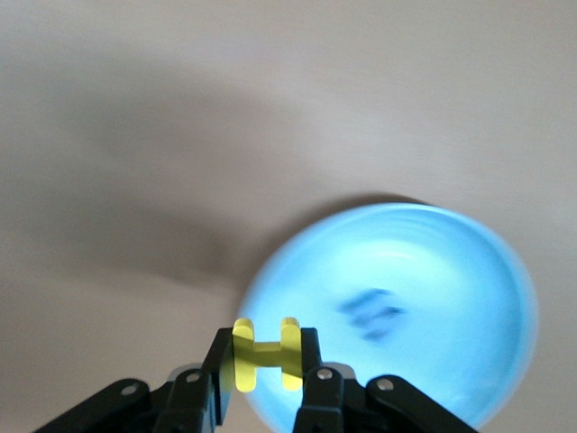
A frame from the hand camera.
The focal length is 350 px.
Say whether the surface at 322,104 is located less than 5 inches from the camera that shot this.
No
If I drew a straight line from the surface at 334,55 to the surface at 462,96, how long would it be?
3.4 inches
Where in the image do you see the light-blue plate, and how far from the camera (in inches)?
433,271, 9.6 inches
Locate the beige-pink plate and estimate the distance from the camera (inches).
Not in the image
